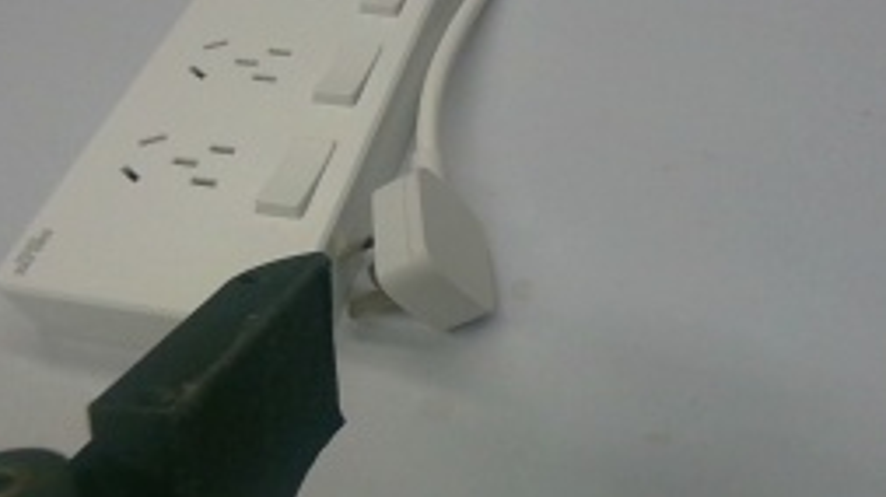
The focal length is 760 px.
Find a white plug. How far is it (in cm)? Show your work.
Pixel: (432, 257)
Edge pixels: (403, 179), (452, 325)
Apparent span = sqrt((452 - 403)^2 + (325 - 179)^2) = 154 px
True span ≈ 4.1 cm
Depth = focal length * true span / apparent span = 760 * 4.1 / 154 = 20.2 cm
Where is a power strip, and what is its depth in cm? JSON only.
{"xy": [246, 148], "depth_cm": 22.4}
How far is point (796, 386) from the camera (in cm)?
20.1
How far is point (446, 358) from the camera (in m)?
0.21
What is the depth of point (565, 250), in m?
0.23
